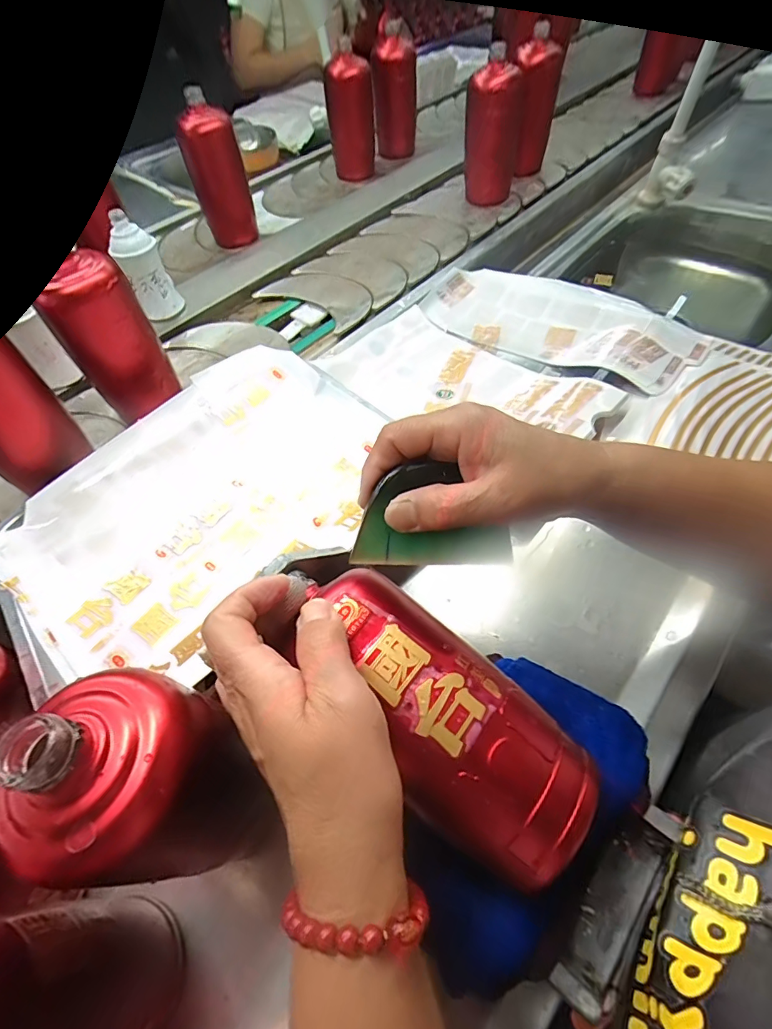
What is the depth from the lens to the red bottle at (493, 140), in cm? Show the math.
Edge pixels: (497, 55), (483, 208)
Real size parallel to the image plane ≈ 26.6 cm
Apparent size = sqrt((497 - 483)^2 + (208 - 55)^2) = 154 px
Focal length ≈ 450 px
Distance = focal length * real size / apparent size = 450 * 26.6 / 154 = 77.7 cm
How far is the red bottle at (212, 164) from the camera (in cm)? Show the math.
Edge pixels: (196, 99), (237, 249)
Real size parallel to the image plane ≈ 24.8 cm
Apparent size = sqrt((237 - 196)^2 + (249 - 99)^2) = 156 px
Distance = focal length * real size / apparent size = 450 * 24.8 / 156 = 71.5 cm
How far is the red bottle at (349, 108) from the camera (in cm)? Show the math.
Edge pixels: (344, 50), (356, 183)
Real size parallel to the image plane ≈ 25.6 cm
Apparent size = sqrt((356 - 344)^2 + (183 - 50)^2) = 134 px
Distance = focal length * real size / apparent size = 450 * 25.6 / 134 = 86.0 cm
